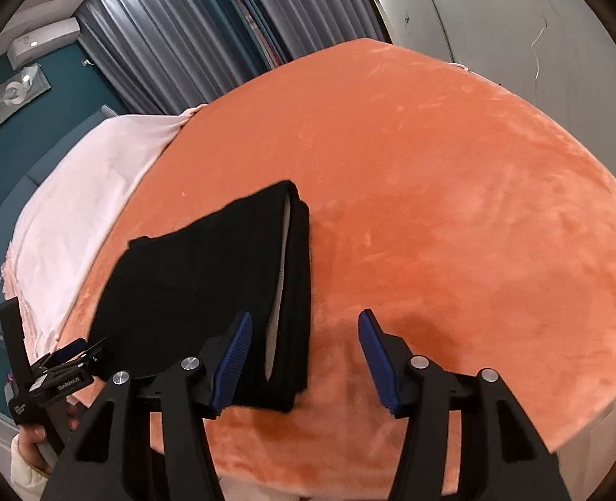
the surface at (330, 422) vs the pants located at (209, 286) closest = surface at (330, 422)
distance from camera to the surface at (434, 203) (millimeters) = 204
shallower of the surface at (260, 147) and the surface at (297, 156) = surface at (297, 156)
camera-to-surface at (196, 266) distance (millimeters) = 203
farther-by the surface at (348, 368) vs the surface at (365, 426) (millimeters) = 28
